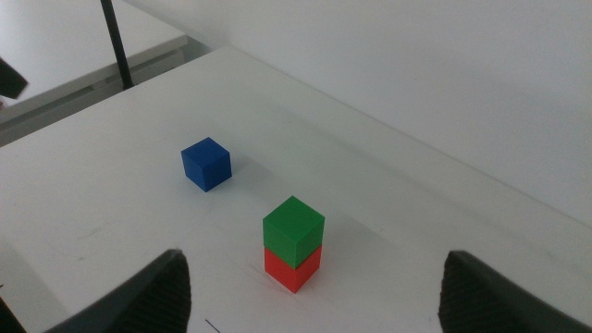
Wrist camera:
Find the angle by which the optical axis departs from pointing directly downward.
47°.
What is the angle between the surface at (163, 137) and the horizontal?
0°.
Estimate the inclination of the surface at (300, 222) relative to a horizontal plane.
2°.
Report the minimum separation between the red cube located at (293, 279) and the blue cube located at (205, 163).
6.1 inches.
